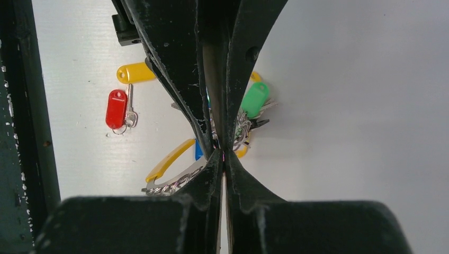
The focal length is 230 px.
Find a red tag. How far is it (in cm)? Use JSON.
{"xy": [117, 100], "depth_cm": 27.4}
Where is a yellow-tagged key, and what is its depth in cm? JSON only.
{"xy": [133, 73], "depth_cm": 26.9}
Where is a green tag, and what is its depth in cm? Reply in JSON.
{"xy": [256, 96], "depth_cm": 27.5}
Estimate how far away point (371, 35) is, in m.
0.275
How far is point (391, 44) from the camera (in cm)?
27.7
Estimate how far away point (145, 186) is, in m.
0.297
